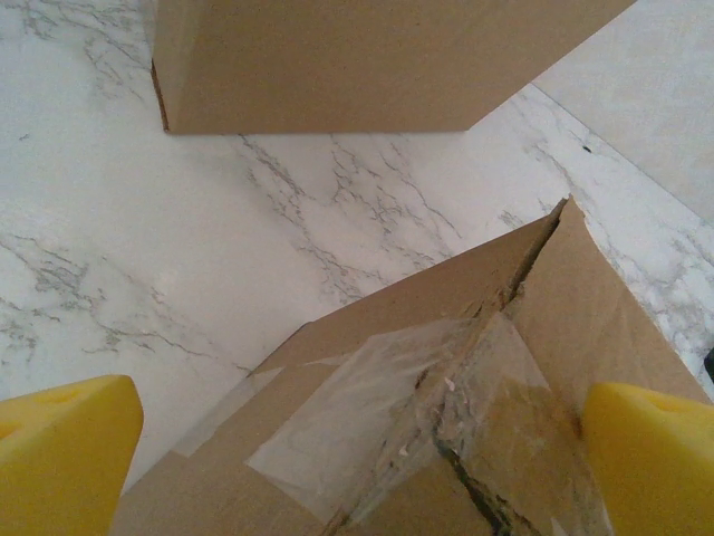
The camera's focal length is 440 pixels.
Which of the two, the taped box @ [446, 381] or the surface at [320, 18], is further from the camera?
Answer:
surface at [320, 18]
does the surface at [230, 59] sit closer to the lens than the surface at [436, 518] does
Answer:
no
The surface at [388, 414] is how far from the camera, in cm? No need to be exact. Just the number.
Answer:
9
Estimate depth: the surface at [353, 97]. [cm] No need to be exact. Just the number.
Answer:
25
How far from the camera would you say the surface at [464, 269] is, in cm? No need to be exact. Just the number.
Answer:
13
Camera distance of the surface at [393, 496], in cm? No need to be exact. Just the number.
Answer:
7
What's the 3D distance the surface at [353, 97] to the taped box @ [446, 381], in cm? No need to be exact. Just the number.
Answer:
21
